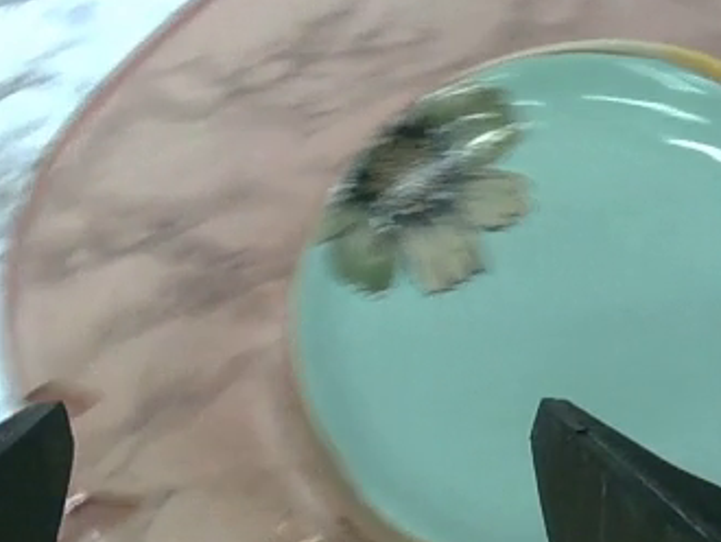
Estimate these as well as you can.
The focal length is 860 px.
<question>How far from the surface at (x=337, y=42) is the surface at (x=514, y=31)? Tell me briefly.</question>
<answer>~4.0 in</answer>
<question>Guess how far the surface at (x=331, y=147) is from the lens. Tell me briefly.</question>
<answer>18.3 in or so.</answer>
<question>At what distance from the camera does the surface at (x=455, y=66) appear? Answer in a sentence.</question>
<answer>The depth is 18.0 in.</answer>
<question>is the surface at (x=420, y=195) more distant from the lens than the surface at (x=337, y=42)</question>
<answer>Nope.</answer>
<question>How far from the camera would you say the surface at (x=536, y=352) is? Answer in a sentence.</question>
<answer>It's roughly 12.5 in from the lens.</answer>
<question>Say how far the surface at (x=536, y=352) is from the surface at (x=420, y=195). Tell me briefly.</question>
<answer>Best guess: 3.2 in.</answer>
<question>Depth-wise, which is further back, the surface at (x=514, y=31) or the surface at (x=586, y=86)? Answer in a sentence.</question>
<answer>That's the surface at (x=514, y=31).</answer>
